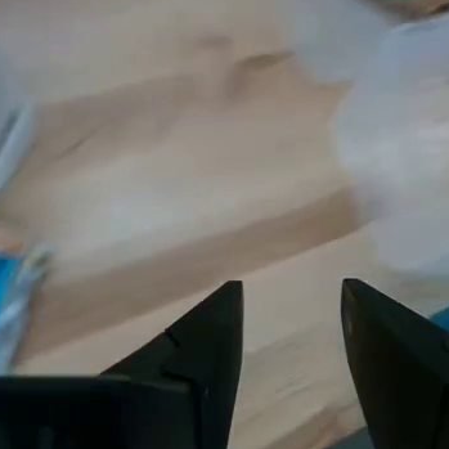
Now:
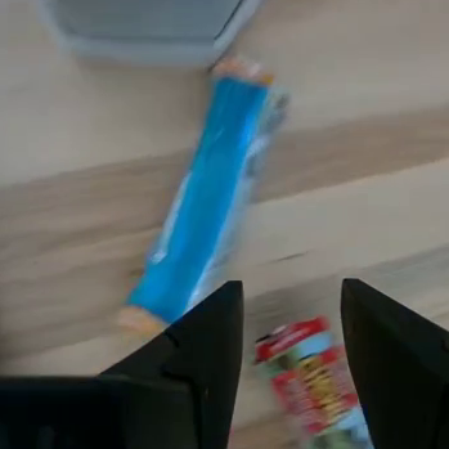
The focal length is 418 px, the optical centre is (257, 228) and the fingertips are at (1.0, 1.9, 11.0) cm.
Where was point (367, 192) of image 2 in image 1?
[136, 331]
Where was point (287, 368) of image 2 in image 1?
out of view
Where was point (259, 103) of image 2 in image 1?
[6, 272]
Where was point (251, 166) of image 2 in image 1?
[3, 334]
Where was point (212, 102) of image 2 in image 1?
out of view
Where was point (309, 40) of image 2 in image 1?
[67, 199]
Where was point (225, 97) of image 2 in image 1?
out of view
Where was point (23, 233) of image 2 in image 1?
out of view
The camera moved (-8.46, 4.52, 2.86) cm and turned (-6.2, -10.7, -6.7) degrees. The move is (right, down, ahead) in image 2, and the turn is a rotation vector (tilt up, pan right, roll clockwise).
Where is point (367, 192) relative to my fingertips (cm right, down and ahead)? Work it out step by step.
Same point in image 1: (136, 331)
Lens distortion: small
Without the rotation = (136, 331) rotated by (6.2, 10.7, 6.7) degrees = (211, 272)
Parallax in x = 211 − 367 = -156 px
Pixels from centre = 211 − 257 = -46 px
Depth = (focal length × move right − pixels from centre × move ahead) / parallax = (418 × (-8.46) − (-46) × 2.86) / (-156) = (-3536.28 − (-131.56)) / (-156) = -3404.72 / (-156) = 21.8 cm
Right of the camera = (x − centre x) × depth / focal length = (367 − 257) × 21.8 / 418 = 5.7 cm
Down from the camera = (y − centre y) × depth / focal length = (192 − 228) × 21.8 / 418 = -1.9 cm
Offset = (right, down, depth) − fingertips = (5.7, -1.9, 21.8) − (1.0, 1.9, 11.0) = (4.7, -3.8, 10.8) cm
Is that point where the fingertips would close? no
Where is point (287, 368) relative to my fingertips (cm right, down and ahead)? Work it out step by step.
Same point in image 1: out of view, so can't triangulate
Depth ≈ 19.8 cm
Right of the camera = (x − centre x) × depth / focal length = (287 − 257) × 19.8 / 418 = 1.4 cm
Down from the camera = (y − centre y) × depth / focal length = (368 − 228) × 19.8 / 418 = 6.6 cm
Offset = (right, down, depth) − fingertips = (1.4, 6.6, 19.8) − (1.0, 1.9, 11.0) = (0.4, 4.7, 8.8) cm
Is that point where the fingertips would close? no
